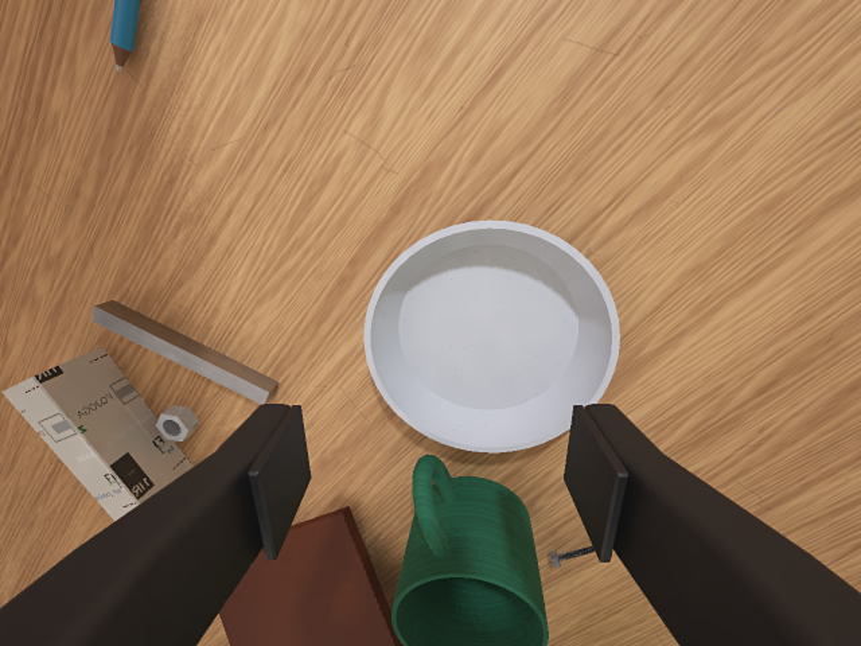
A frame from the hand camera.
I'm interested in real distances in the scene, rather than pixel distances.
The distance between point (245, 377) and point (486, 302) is 5.6 inches.
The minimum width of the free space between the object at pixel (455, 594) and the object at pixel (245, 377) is 3.7 inches.
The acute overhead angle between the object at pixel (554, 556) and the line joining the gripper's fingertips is 30 deg.
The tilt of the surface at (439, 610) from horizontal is 89 deg.
